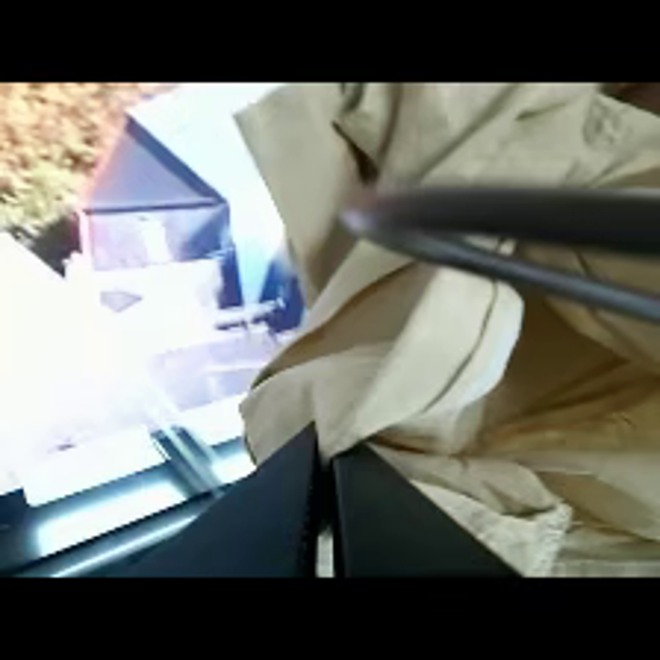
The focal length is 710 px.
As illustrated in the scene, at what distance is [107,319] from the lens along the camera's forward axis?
252 millimetres

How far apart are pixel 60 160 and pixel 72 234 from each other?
0.024 meters

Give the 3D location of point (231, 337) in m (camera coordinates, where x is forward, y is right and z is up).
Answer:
(0.281, -0.030, 0.002)

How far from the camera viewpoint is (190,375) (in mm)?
277

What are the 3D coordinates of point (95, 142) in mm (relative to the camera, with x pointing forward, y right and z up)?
(229, -69, 64)

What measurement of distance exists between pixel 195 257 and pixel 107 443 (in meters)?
0.078

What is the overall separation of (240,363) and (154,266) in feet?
0.184

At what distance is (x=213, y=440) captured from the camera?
0.293 m

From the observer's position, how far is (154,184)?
0.799ft

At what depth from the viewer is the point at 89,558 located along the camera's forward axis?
0.926ft

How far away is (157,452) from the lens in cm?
28.2

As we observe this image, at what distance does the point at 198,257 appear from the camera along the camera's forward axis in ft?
0.859

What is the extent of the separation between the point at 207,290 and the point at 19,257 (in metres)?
0.068

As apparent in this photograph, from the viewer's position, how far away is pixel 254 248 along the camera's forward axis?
27.3 cm

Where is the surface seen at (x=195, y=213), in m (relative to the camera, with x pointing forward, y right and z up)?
(0.255, -0.040, 0.046)

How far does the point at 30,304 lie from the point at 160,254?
47 mm

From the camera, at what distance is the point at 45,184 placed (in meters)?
0.225

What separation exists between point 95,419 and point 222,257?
0.077 metres
